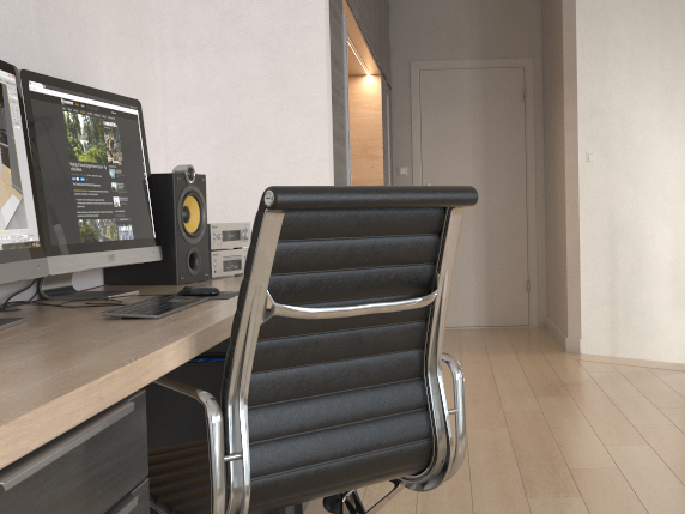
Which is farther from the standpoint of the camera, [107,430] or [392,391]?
[392,391]

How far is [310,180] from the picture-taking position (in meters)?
3.91

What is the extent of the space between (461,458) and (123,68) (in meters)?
1.96

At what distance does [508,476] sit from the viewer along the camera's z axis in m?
3.73

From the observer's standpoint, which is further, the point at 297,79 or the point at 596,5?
the point at 596,5

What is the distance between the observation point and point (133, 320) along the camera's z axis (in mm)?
2099

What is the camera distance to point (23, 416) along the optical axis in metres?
1.11

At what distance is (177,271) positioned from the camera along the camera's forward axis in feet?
10.3

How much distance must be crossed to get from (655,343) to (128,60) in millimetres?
4912

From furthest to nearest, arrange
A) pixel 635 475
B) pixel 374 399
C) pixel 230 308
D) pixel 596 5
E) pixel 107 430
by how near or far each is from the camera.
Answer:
pixel 596 5 > pixel 635 475 > pixel 230 308 > pixel 374 399 > pixel 107 430

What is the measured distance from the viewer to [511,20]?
8.30m

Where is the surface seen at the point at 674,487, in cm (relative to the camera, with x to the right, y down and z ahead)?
(112, 77, 349)

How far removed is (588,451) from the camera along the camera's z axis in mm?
4063

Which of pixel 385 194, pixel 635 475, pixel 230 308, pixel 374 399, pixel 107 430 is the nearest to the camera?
pixel 107 430

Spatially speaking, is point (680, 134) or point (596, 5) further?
point (680, 134)

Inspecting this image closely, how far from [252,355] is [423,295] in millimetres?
394

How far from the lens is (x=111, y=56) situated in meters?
3.36

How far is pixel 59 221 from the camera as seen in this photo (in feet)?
8.21

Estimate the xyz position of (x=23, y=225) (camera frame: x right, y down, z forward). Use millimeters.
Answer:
(-663, -65, 2278)

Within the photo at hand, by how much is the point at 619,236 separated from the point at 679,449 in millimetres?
3178

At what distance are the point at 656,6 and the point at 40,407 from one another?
6860 mm

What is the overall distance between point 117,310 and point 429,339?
2.07 ft

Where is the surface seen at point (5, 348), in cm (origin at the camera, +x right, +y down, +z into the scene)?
(-53, 14, 171)
